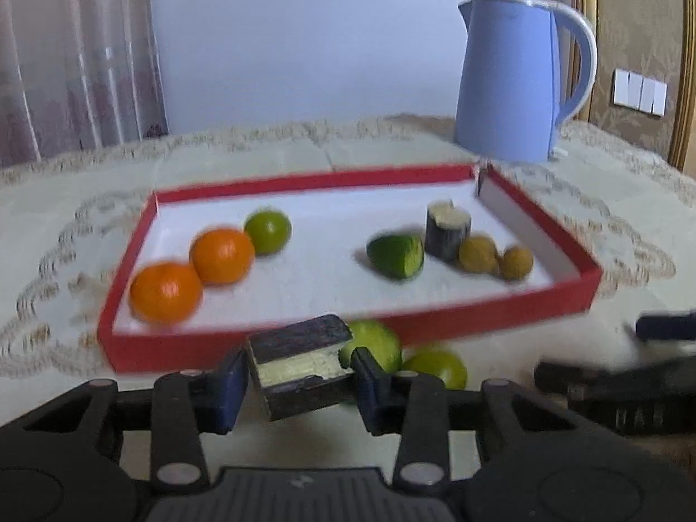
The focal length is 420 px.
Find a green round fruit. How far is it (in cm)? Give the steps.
Position in the image: (267, 229)
Opposite edges: (259, 210), (279, 251)
Size in the image = √((279 - 259)² + (251 - 210)²) = 46 px
True size ≈ 3.3 cm
Depth = focal length · true size / size in the image = 420 · 3.3 / 46 = 30.1 cm
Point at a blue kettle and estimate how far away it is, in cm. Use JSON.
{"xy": [512, 111], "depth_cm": 47.8}
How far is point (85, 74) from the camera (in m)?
0.993
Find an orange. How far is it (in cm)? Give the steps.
Position in the image: (221, 254)
Opposite edges: (189, 256), (254, 256)
Size in the image = 254 - 189 = 65 px
True size ≈ 4.3 cm
Depth = focal length · true size / size in the image = 420 · 4.3 / 65 = 27.8 cm
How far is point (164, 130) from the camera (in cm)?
131.9
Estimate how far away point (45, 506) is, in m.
0.045
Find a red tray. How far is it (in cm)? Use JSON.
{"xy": [320, 274], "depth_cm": 29.0}
